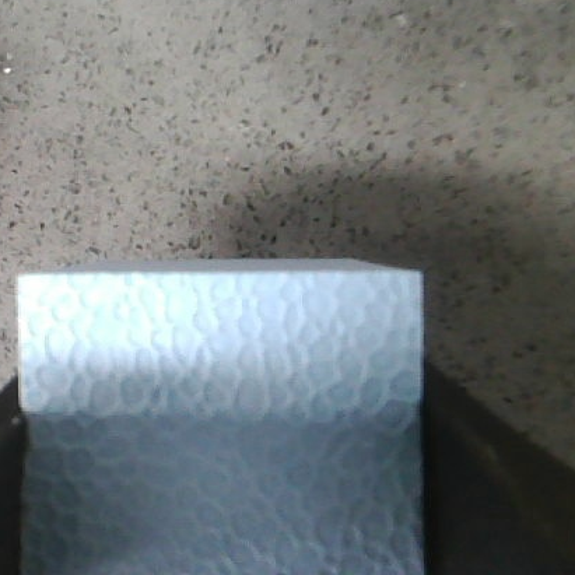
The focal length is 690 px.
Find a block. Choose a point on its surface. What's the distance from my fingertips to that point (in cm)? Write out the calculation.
Where the fingertips would meet: at (233, 412), depth ≈ 11.7 cm
Block: at (220, 379), depth ≈ 9.9 cm
Forward = object depth − fingertip depth = 9.9 − 11.7 = -1.8 cm
Right of the fingertips ≈ -0.2 cm
Down from the fingertips ≈ -0.9 cm
Straight-line distance = √(forward² + right² + down²) = √((-1.8)² + (-0.2)² + (-0.9)²) = 2.0 cm
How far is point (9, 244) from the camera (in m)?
0.222
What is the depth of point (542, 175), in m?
0.188
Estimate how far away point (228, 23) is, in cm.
21.2
